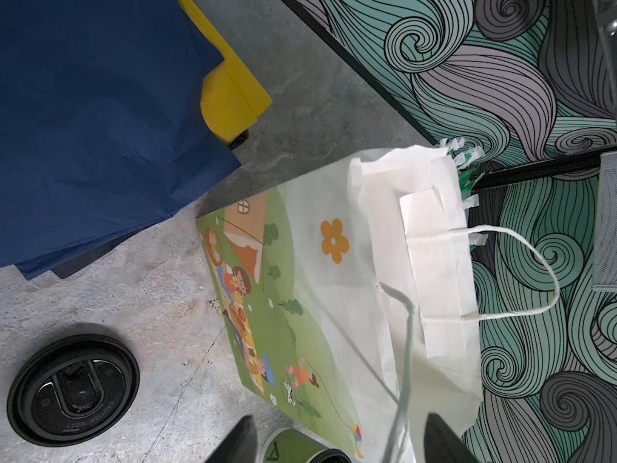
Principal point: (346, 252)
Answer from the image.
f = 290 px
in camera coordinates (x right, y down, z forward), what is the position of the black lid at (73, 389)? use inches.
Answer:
(-9.3, 4.1, 9.9)
